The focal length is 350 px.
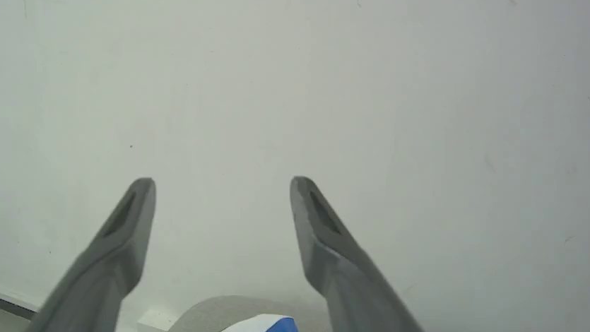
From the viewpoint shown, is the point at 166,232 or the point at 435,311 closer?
the point at 435,311

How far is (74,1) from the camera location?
0.629m

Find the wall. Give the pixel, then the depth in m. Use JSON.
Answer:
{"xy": [238, 33], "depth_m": 0.570}

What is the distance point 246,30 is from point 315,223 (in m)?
0.544

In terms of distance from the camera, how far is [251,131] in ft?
2.038

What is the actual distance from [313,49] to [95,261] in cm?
52.9

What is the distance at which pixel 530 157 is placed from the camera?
528 mm

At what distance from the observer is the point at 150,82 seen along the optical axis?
639 mm

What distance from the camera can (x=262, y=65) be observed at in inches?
22.79

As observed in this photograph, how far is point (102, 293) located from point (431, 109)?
539 mm

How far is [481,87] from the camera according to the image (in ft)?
1.691

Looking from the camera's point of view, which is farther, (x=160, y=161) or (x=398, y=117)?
(x=160, y=161)

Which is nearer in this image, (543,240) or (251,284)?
(543,240)

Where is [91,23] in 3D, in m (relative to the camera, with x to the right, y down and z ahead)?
(-0.411, -0.290, 0.633)

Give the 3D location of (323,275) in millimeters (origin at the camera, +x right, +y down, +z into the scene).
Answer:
(6, 24, 82)

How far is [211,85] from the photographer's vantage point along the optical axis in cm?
61.1

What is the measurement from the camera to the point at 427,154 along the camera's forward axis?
1.839ft

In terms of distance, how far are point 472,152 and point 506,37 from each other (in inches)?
6.39
